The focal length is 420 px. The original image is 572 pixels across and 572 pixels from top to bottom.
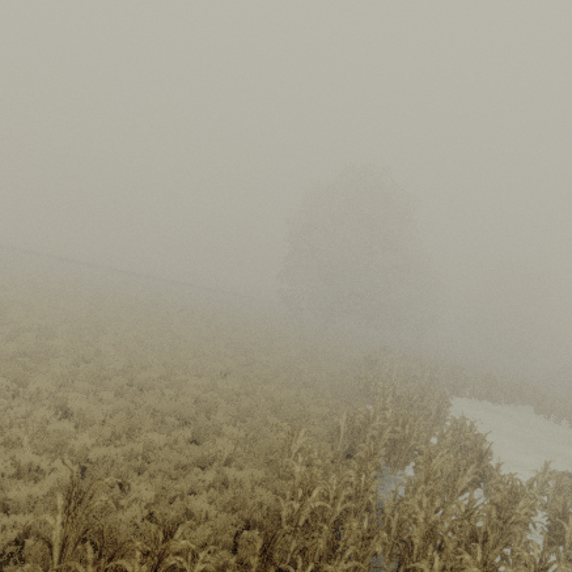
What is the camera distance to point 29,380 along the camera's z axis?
12212 millimetres

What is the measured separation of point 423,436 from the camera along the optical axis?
12.3 metres

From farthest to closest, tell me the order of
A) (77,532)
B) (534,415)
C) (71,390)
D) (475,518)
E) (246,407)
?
(534,415) → (246,407) → (71,390) → (475,518) → (77,532)

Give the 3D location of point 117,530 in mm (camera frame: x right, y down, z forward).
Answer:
(-2535, 3748, 6328)

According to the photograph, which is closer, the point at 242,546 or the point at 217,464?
the point at 242,546

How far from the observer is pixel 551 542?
954 cm

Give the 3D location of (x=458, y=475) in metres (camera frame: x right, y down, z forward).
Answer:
(4.43, 4.89, 9.94)

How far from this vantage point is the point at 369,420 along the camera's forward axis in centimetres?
1249

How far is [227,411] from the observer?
43.9ft

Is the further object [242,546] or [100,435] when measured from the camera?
[100,435]

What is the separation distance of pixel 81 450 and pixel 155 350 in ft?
30.8

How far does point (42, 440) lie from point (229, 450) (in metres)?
3.92

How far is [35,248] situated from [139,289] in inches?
777

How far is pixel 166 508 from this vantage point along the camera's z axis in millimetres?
7483

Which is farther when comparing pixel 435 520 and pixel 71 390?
pixel 71 390

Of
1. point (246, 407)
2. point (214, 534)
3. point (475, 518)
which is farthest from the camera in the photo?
point (246, 407)

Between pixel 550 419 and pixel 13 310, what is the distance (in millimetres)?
34946

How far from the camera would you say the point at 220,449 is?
10.6 meters

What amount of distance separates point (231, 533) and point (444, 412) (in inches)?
500

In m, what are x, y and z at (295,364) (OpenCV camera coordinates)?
(0.57, 4.34, 22.24)

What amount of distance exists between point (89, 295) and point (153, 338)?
35.3 ft
